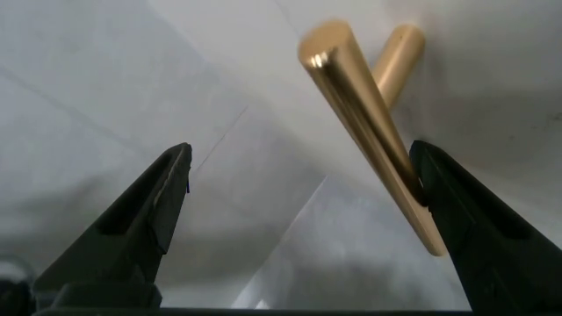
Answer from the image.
Prompt: Where along the depth axis is the point at <449, 284>, counting from the camera? Roughly is fine. Tell me briefly.
Response: Depth: 601 millimetres.

